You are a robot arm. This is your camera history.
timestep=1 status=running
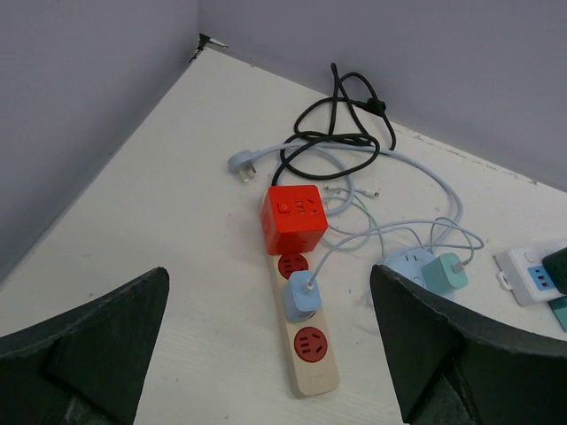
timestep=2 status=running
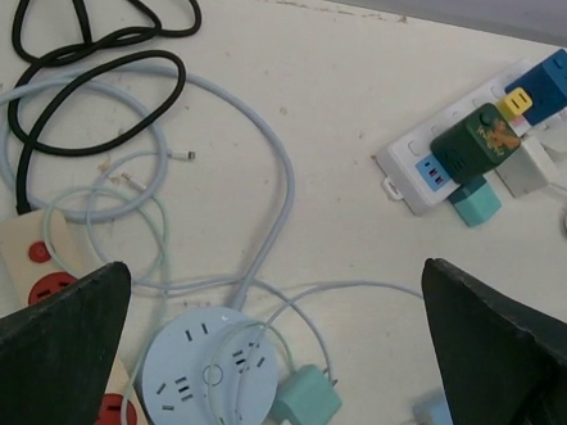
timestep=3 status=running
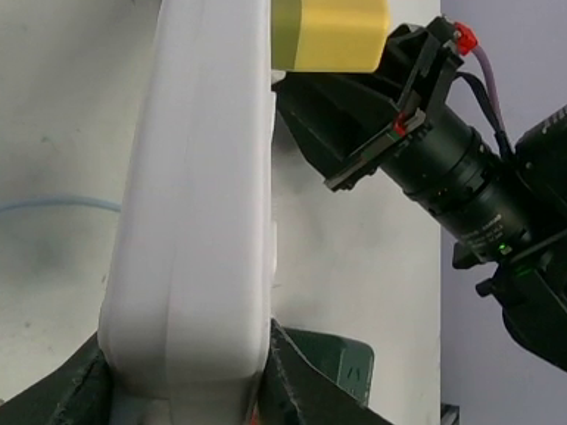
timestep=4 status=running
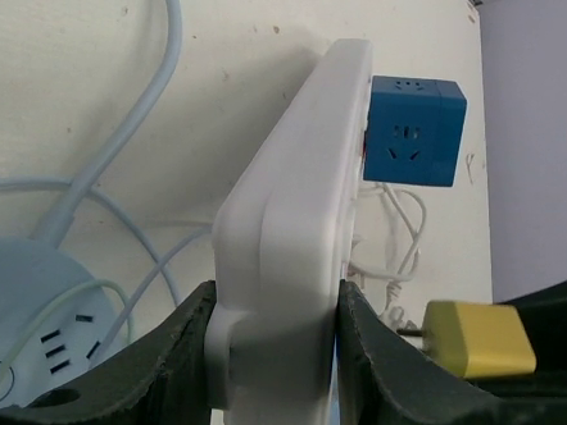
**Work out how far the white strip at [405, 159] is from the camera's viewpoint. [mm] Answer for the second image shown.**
502 millimeters

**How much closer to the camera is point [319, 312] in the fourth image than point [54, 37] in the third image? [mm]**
114 millimeters

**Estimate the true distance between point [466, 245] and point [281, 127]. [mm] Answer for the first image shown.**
339 millimeters

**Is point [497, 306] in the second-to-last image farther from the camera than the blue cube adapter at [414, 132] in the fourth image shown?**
yes

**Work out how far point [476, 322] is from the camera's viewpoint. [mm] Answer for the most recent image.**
240 millimeters

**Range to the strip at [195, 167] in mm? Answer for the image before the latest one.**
121 millimeters

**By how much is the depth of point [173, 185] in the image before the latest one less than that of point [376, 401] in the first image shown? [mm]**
257 millimeters

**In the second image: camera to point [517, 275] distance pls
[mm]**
543 millimeters

